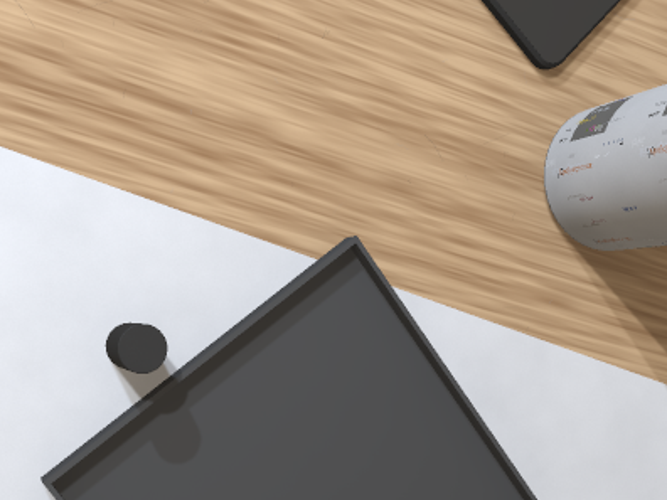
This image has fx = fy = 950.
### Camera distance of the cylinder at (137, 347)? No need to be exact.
0.38 metres

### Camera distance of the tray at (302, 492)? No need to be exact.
0.43 metres

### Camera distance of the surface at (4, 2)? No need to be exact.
0.40 metres

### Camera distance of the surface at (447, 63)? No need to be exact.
0.48 metres

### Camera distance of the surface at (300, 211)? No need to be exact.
0.44 metres

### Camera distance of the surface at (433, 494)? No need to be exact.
0.46 metres

